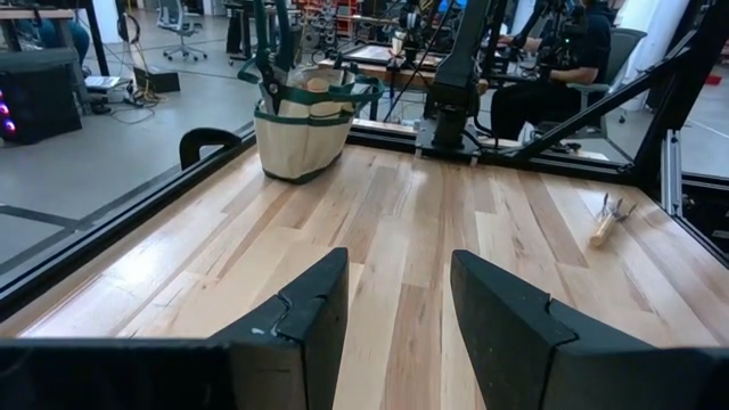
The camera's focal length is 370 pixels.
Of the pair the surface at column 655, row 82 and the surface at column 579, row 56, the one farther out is the surface at column 579, row 56.
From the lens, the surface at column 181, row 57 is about 558.2 centimetres away.
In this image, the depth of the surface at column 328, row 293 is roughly 7.7 centimetres.
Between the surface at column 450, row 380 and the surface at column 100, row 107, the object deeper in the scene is the surface at column 100, row 107.
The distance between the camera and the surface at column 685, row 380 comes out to 3.6 centimetres.
